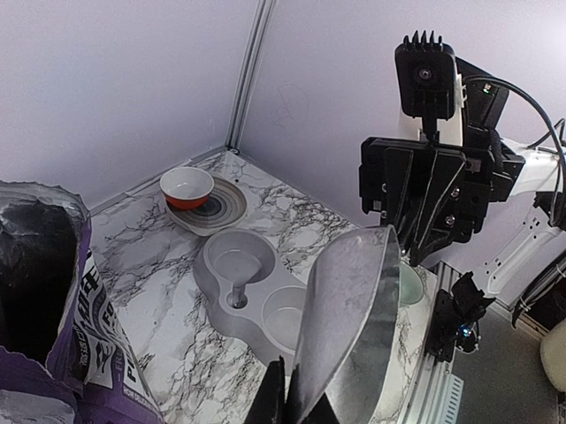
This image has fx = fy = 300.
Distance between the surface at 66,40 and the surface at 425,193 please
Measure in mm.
~542 mm
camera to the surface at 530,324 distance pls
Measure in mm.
Roughly 650 mm from the viewpoint.
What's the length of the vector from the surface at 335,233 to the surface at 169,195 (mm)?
It's about 395 mm.
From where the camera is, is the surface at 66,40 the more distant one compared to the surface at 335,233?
no
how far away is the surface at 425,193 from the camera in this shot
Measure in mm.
162 mm from the camera.
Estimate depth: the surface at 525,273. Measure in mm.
Roughly 628 mm.
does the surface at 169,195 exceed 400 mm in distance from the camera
yes
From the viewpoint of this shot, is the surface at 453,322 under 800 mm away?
yes
